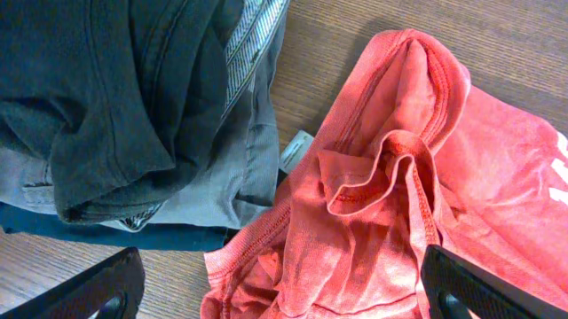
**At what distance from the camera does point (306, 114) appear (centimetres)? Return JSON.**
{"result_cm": 22.0}

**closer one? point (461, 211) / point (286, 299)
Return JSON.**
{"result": "point (286, 299)"}

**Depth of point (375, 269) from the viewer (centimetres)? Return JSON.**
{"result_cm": 15.5}

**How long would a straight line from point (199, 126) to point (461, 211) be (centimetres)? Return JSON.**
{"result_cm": 17.3}

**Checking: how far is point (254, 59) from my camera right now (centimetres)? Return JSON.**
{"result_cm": 18.2}

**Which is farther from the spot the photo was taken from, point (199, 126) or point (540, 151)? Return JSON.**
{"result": "point (540, 151)"}

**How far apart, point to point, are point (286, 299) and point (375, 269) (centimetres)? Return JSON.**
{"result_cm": 5.1}

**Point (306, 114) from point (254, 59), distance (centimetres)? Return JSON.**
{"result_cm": 6.0}

